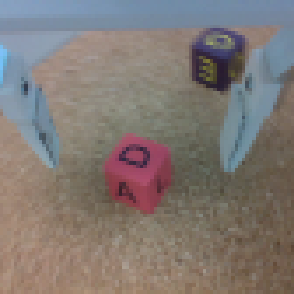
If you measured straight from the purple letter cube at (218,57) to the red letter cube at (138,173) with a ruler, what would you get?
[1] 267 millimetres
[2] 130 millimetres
[2] 130 millimetres

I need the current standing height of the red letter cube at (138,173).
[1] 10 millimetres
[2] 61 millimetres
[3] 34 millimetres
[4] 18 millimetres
[3] 34 millimetres

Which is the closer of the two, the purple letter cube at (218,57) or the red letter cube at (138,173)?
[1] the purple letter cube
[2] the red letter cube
[2] the red letter cube

